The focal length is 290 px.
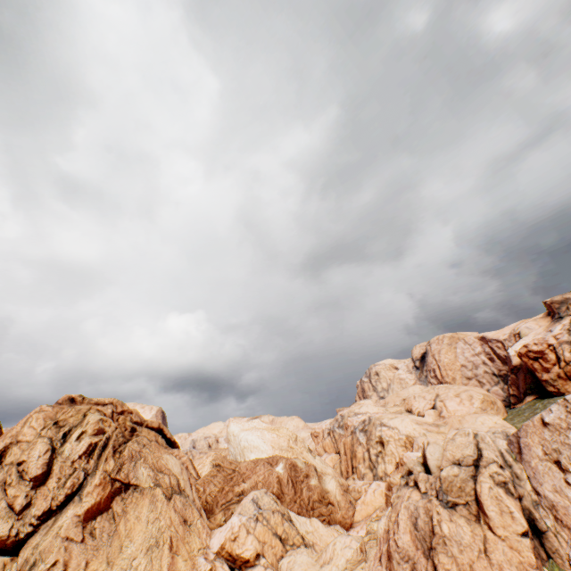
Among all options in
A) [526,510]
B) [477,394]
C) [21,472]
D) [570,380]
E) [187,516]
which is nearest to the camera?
[526,510]

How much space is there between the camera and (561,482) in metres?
16.5

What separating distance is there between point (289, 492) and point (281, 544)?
7.57 metres

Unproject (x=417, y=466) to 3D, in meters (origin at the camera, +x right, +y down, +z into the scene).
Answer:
(11.24, 15.42, 24.38)

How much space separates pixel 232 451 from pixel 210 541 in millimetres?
24372

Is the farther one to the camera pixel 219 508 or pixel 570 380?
pixel 570 380

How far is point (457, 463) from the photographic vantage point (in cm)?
1978

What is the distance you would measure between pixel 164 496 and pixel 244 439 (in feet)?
77.6

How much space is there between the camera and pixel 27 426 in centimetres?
3256

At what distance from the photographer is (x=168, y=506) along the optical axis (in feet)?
109

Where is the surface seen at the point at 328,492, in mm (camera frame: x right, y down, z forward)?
(6958, 33210, 45906)

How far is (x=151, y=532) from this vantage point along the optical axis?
30453 millimetres

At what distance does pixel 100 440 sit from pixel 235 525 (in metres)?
19.1

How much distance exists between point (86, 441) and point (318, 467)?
39.4 metres

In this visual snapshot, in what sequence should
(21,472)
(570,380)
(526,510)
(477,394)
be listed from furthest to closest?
(477,394)
(570,380)
(21,472)
(526,510)

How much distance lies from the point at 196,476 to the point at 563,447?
46688 mm

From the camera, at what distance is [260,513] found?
35562 millimetres

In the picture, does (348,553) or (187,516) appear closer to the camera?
(348,553)

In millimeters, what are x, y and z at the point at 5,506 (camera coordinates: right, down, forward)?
(-27584, 21777, 28156)

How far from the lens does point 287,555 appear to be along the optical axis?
32906mm

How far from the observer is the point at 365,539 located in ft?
85.5

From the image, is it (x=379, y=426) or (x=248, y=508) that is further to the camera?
(x=379, y=426)

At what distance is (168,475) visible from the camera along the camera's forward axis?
3769 centimetres
